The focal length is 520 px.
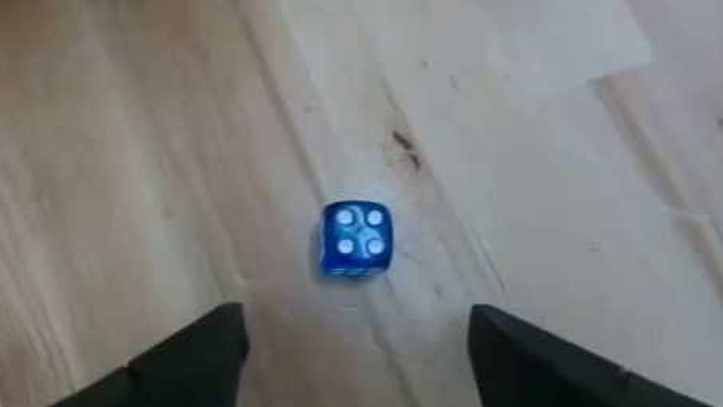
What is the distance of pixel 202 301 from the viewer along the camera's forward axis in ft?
0.352

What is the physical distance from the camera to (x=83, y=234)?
0.351 feet

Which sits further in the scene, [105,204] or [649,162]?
[649,162]

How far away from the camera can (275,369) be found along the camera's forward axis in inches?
4.17

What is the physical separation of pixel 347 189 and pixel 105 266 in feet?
0.184

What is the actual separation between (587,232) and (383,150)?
0.052 m

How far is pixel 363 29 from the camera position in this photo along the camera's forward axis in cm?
13.3

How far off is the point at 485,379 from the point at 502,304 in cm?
2.5

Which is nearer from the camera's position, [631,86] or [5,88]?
[5,88]

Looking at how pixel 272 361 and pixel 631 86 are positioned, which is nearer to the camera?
pixel 272 361

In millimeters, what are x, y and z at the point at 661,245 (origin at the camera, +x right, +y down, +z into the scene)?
(71, 10, 129)

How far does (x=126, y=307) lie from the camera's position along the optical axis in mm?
104

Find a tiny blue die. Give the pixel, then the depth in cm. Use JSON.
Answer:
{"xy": [356, 240], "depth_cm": 10.4}

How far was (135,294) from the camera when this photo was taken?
4.14 inches

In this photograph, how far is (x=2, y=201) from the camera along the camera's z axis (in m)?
0.106

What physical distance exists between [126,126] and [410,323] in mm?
79

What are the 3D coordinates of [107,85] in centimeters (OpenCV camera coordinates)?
(-6.0, -2.8, 11.8)

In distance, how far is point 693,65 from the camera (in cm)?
14.6
